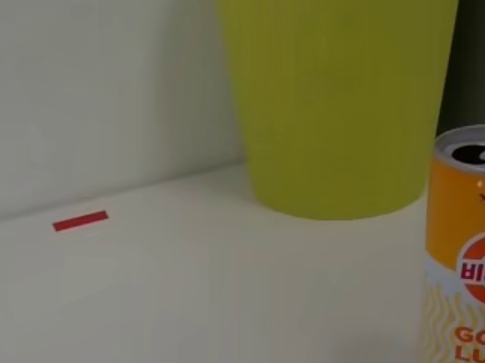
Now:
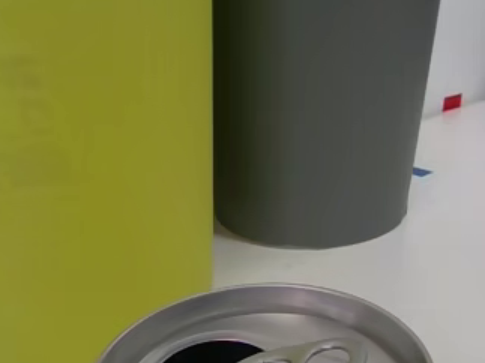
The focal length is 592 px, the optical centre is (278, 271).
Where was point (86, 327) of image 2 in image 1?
[347, 190]
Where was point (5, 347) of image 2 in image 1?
[292, 198]
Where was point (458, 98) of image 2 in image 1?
out of view
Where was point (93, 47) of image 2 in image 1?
[391, 3]
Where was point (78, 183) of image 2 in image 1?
[363, 91]
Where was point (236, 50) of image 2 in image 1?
[471, 4]
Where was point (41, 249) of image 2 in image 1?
[331, 133]
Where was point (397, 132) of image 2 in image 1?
out of view
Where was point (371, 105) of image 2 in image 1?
out of view
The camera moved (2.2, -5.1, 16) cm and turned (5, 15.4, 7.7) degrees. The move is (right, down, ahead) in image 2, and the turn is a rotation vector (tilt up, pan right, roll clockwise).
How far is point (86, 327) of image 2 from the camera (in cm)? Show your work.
Same point in image 1: (347, 190)
Lens distortion: small
Corrected for the turn = (347, 190) rotated by (-5, -15.4, -7.7) degrees = (179, 244)
Shift in x = 179 - 86 = 93 px
Pixels from centre = 179 - 278 = -99 px
Depth = (focal length * move right - pixels from centre * move ahead) / shift = (592 * 2.2 - (-99) * 16) / 93 = (1302.4 - (-1584)) / 93 = 2886.4 / 93 = 31.0 cm
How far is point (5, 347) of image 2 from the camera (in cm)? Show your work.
Same point in image 1: (292, 198)
Lens distortion: small
Corrected for the turn = (292, 198) rotated by (-5, -15.4, -7.7) degrees = (124, 258)
Shift in x = 124 - 5 = 119 px
Pixels from centre = 124 - 278 = -154 px
Depth = (focal length * move right - pixels from centre * move ahead) / shift = (592 * 2.2 - (-154) * 16) / 119 = (1302.4 - (-2464)) / 119 = 3766.4 / 119 = 31.7 cm
